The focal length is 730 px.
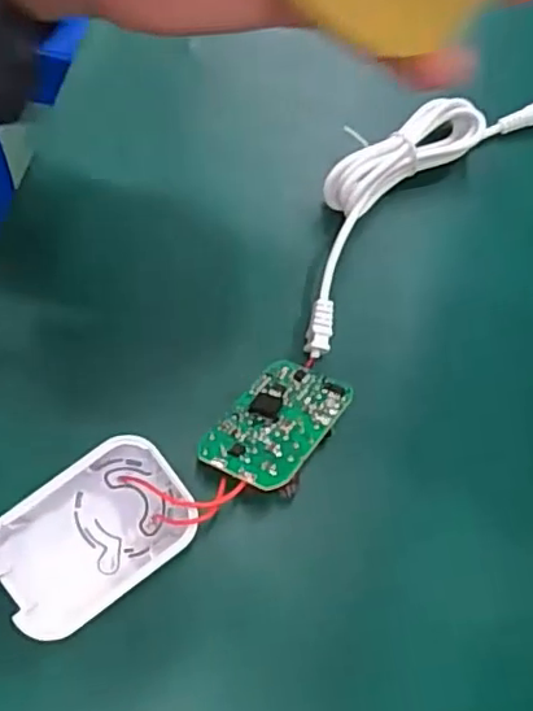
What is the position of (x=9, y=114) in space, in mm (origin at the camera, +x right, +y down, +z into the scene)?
(-75, -70, 218)

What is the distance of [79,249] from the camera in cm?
31.9

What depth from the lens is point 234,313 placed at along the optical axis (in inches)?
12.59

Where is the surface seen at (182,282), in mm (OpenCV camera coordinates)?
(-37, -32, 320)

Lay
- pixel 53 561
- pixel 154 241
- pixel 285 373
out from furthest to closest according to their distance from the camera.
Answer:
pixel 154 241
pixel 285 373
pixel 53 561

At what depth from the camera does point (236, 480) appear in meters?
0.256

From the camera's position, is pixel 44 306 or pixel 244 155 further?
pixel 244 155

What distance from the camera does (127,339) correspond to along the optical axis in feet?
1.019

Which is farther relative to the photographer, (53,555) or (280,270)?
(280,270)

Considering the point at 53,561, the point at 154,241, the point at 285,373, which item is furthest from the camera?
the point at 154,241

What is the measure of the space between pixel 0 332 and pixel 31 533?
0.284 feet

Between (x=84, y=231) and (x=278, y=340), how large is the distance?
9.6cm

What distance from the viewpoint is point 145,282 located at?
318 millimetres

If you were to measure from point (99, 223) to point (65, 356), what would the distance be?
2.37 inches

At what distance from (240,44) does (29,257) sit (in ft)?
0.442

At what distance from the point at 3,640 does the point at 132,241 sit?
0.170 meters

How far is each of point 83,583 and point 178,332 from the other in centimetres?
10.9

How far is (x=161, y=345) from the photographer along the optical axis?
1.027 feet

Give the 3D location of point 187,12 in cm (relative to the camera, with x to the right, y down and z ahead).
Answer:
(-2.4, -10.4, 22.9)

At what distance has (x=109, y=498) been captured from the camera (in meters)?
0.275

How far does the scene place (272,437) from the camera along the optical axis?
269 millimetres

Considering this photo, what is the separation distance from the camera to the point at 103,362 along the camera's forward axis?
309 millimetres
